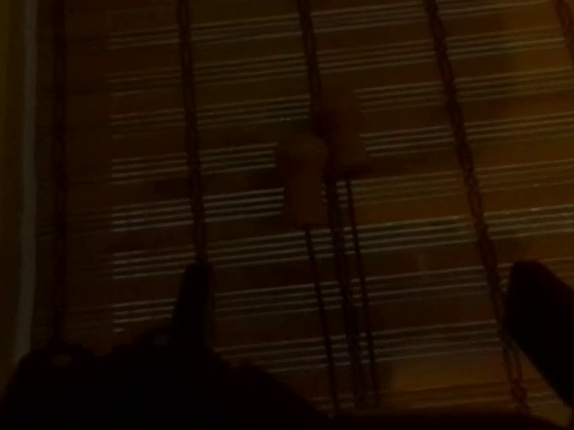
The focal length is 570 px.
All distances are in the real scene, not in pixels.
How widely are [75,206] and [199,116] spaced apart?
5.6 centimetres

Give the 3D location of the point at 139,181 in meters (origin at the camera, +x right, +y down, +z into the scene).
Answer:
(-0.053, -0.012, 0.201)

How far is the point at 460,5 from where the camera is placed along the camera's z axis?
8.97 inches

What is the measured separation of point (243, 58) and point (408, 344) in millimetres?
121

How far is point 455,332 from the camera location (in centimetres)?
18.9

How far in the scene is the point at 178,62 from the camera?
8.56 inches

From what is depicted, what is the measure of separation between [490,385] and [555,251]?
51 millimetres

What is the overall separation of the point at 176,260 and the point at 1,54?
0.101m

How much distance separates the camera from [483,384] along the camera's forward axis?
0.184 metres

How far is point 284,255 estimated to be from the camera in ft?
0.639

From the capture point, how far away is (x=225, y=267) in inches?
7.58

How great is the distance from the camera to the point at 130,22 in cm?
22.3

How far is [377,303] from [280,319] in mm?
33

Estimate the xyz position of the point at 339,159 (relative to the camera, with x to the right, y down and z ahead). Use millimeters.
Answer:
(19, -20, 206)

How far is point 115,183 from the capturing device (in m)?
0.200

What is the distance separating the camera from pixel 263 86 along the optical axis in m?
0.215

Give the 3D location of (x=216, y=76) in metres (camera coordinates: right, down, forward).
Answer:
(-0.027, -0.053, 0.216)

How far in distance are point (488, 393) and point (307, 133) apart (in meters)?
0.107
